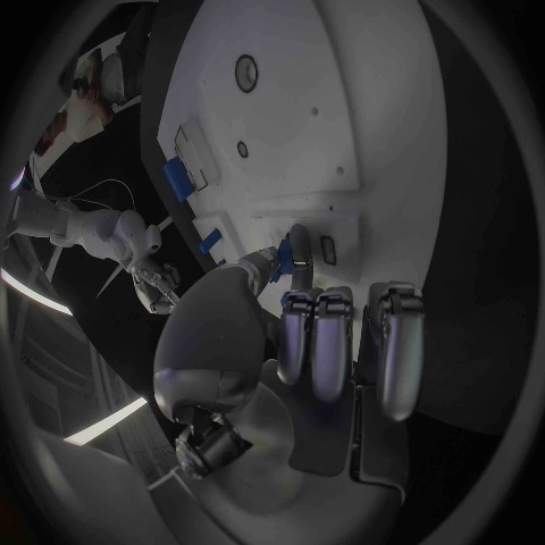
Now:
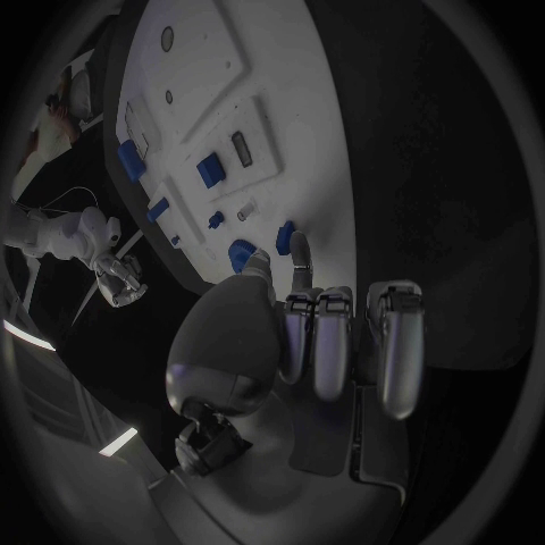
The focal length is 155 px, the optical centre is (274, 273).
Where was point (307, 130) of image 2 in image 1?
[394, 265]
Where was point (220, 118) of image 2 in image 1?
[308, 205]
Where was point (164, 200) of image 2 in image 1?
[216, 231]
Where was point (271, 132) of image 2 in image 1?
[361, 250]
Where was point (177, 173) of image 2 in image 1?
[237, 215]
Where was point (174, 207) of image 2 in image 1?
[227, 239]
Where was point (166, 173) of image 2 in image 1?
[221, 206]
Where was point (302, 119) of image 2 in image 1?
[393, 257]
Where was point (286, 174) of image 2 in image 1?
[362, 282]
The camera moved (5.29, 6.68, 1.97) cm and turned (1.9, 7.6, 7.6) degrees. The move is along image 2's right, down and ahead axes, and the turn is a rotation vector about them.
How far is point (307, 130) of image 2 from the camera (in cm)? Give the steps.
Match in image 1: (394, 265)
Lens distortion: too large to triangulate
Estimated depth ≈ 8.8 cm
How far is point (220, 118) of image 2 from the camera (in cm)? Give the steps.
Match in image 1: (308, 205)
Lens distortion: too large to triangulate
Estimated depth ≈ 10.6 cm
